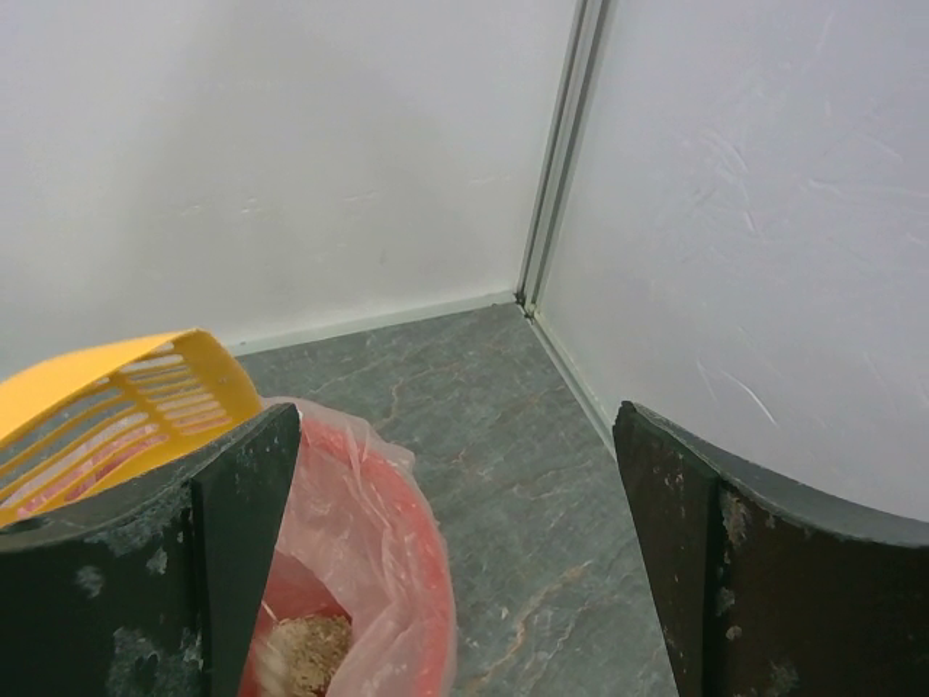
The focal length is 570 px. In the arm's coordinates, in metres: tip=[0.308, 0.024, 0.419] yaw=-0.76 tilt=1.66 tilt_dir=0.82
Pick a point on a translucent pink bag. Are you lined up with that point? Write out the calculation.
Translucent pink bag: pixel (359, 551)
Going straight down, the gripper lands at: (433, 648)
Offset right in the image ≈ -0.048 m
Offset up in the image ≈ 0.075 m
Image right, in the arm's axes = (cos(yaw), sin(yaw)) = (cos(-0.76), sin(-0.76)) = (0.725, -0.689)
Image up, in the arm's axes = (-sin(yaw), cos(yaw)) = (0.689, 0.725)
Move = offset right × image right + offset up × image up = -0.048 × (0.725, -0.689) + 0.075 × (0.689, 0.725) = (0.017, 0.087) m
Target = tip + move = (0.308, 0.024) + (0.017, 0.087) = (0.325, 0.111) m
Length of the move = √(0.017² + 0.087²) = 0.089 m
Lined up (within 0.02 m)? 0.089 ≥ 0.02, so no
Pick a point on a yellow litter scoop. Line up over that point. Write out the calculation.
Yellow litter scoop: pixel (102, 414)
Going straight down, the gripper lands at: (433, 648)
Offset right in the image ≈ -0.122 m
Offset up in the image ≈ 0.033 m
Image right, in the arm's axes = (cos(yaw), sin(yaw)) = (cos(-0.76), sin(-0.76)) = (0.725, -0.689)
Image up, in the arm's axes = (-sin(yaw), cos(yaw)) = (0.689, 0.725)
Move = offset right × image right + offset up × image up = -0.122 × (0.725, -0.689) + 0.033 × (0.689, 0.725) = (-0.066, 0.108) m
Target = tip + move = (0.308, 0.024) + (-0.066, 0.108) = (0.242, 0.132) m
Length of the move = √((-0.066)² + 0.108²) = 0.127 m
Lined up before the move (within 0.02 m)? 0.127 ≥ 0.02, so no
